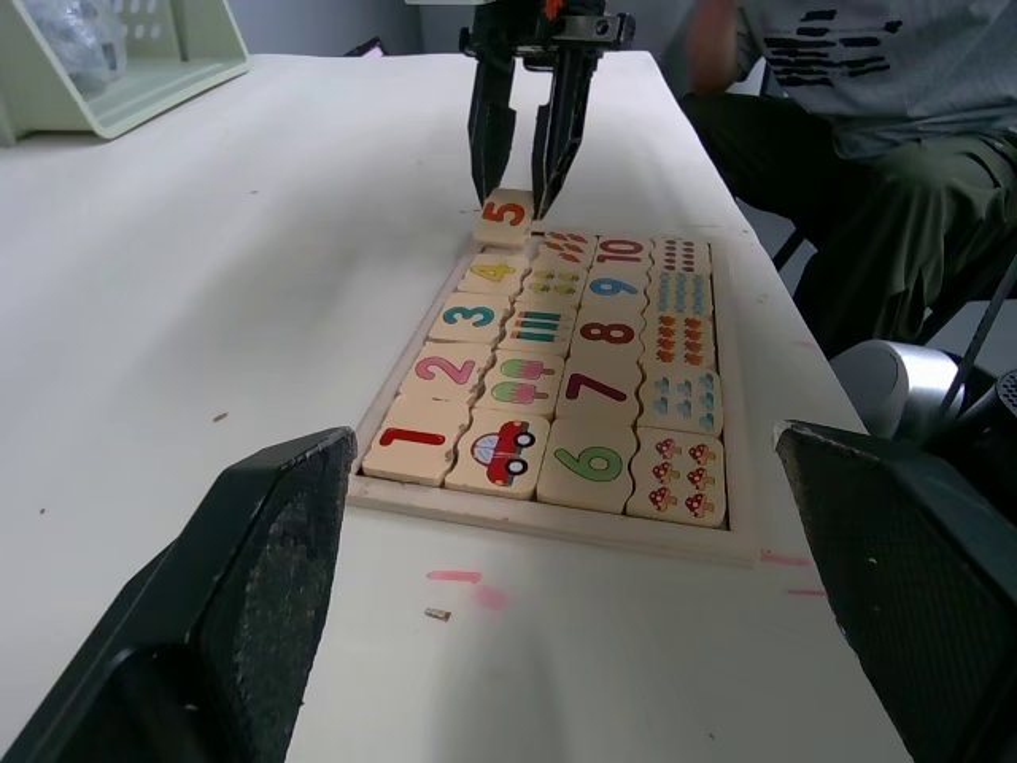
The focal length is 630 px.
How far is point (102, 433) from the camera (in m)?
0.22
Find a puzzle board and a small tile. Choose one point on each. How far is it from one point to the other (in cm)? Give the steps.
Puzzle board: pixel (560, 401), depth ≈ 21.9 cm
Small tile: pixel (499, 453), depth ≈ 20.0 cm
Gap in the image plane ≈ 2.6 cm
Depth gap = 21.9 − 20.0 = 1.9 cm
Total distance = √(gap in the image plane² + depth gap²) = √(2.6² + 1.9²) = 3.2 cm
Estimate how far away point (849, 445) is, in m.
0.08
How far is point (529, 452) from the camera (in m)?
0.20
